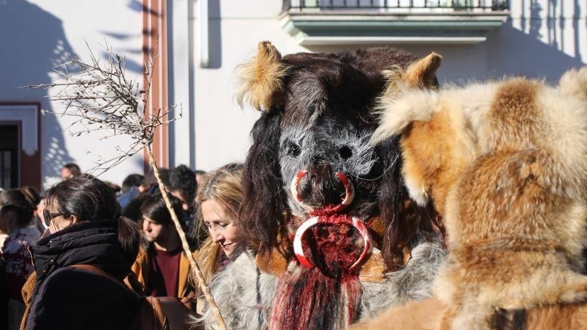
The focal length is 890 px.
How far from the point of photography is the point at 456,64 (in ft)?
36.0

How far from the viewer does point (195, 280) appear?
3579 millimetres

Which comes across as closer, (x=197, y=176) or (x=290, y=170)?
(x=290, y=170)

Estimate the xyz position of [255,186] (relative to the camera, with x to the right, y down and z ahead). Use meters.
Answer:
(-0.12, 0.07, 2.79)

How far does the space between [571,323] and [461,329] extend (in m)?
0.21

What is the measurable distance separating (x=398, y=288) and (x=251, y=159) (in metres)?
0.62

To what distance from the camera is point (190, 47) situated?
10.7 m

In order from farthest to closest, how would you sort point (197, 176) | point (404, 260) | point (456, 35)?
point (456, 35), point (197, 176), point (404, 260)

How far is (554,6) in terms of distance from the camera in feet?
36.3

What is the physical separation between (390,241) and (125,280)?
4.98ft

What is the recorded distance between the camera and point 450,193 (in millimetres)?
1850

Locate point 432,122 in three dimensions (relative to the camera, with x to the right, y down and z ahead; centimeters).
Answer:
(30, -9, 191)

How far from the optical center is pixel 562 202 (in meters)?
1.77

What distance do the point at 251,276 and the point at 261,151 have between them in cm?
40

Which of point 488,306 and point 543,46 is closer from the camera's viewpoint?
point 488,306

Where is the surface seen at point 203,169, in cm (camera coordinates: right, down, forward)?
(-105, 6, 1042)

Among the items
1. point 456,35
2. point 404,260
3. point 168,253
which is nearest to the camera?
point 404,260

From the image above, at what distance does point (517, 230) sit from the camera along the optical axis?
1.76m

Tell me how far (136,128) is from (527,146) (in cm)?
137

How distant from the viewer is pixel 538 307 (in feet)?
5.69

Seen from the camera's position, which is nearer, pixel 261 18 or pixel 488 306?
pixel 488 306

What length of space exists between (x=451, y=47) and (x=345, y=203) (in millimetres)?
8610

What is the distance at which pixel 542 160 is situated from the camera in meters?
1.78
